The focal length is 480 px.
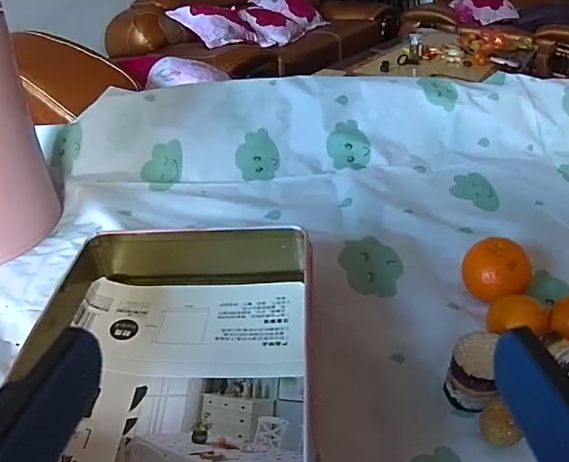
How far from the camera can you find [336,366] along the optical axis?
0.259 m

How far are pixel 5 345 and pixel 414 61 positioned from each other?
202.8 centimetres

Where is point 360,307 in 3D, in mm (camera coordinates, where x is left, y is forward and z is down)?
(-48, 295, 49)

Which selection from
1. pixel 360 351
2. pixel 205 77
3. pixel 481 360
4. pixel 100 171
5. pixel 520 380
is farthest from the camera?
pixel 205 77

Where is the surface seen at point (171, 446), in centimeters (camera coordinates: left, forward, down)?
(5.7, 21.8, 11.0)

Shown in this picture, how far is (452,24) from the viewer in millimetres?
3128

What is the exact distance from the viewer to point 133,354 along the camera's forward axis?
272 millimetres

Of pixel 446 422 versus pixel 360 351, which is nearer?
pixel 446 422

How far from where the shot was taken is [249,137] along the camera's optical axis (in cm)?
47.7

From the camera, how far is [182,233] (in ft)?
0.995

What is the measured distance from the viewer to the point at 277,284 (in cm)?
31.7

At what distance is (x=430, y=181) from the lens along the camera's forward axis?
428 mm

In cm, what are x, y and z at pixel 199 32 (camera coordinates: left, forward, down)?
(46.8, 238.7, -106.7)

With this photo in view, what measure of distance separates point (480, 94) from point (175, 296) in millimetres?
384

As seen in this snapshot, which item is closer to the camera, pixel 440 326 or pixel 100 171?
pixel 440 326

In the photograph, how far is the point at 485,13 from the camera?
305.1 cm

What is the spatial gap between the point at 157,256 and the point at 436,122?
319 millimetres

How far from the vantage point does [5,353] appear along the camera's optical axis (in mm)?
268

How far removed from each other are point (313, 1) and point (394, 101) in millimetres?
3455

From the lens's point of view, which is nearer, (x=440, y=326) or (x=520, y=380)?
(x=520, y=380)

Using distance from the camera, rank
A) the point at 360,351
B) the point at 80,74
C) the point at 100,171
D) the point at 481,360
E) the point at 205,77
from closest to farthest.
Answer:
the point at 481,360
the point at 360,351
the point at 100,171
the point at 80,74
the point at 205,77

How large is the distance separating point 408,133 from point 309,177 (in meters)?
0.119

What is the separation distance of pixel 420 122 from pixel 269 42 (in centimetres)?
234.0
